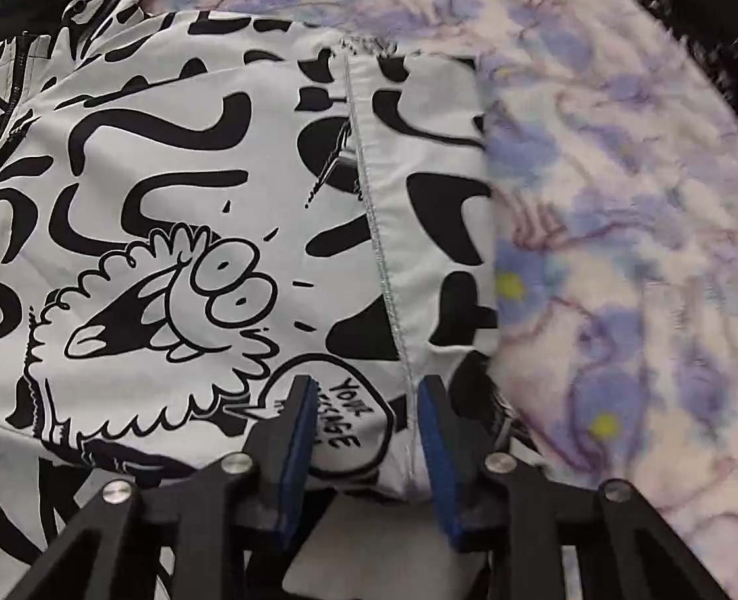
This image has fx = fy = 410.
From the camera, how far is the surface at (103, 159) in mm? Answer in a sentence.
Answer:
The depth is 170 mm.
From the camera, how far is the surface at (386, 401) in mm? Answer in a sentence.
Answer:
The depth is 129 mm.
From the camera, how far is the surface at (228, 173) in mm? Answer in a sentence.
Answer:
The depth is 171 mm.
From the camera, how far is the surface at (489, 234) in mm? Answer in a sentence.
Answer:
The depth is 148 mm.
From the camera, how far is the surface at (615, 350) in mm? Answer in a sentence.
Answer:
The depth is 148 mm.
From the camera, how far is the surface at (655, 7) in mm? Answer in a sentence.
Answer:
The depth is 430 mm.
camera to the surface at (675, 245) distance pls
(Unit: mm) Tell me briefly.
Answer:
Around 172 mm.
